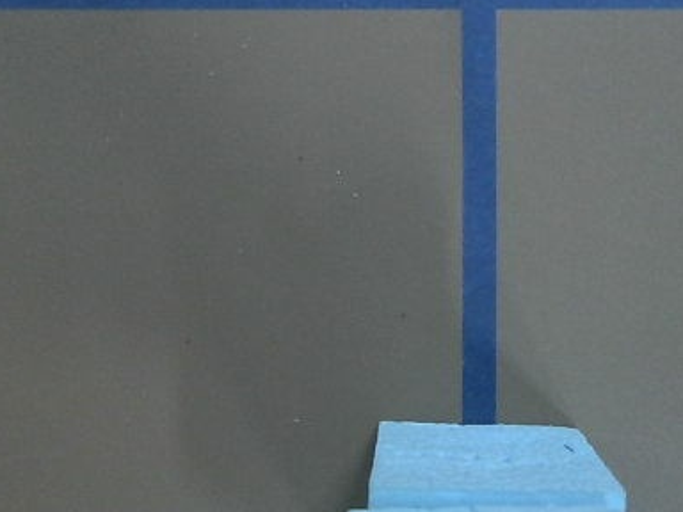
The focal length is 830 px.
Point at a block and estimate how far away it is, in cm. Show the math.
Position in the image: (429, 466)
Edges: (375, 464), (609, 469)
Size in pixels = sqrt((609 - 375)**2 + (469 - 464)**2) = 234 px
Physical size ~ 6.0 cm
Depth = focal length * physical size / size in pixels = 830 * 6.0 / 234 = 21.3 cm
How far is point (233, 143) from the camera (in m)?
0.238
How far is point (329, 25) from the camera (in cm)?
23.8
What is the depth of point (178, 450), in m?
0.241
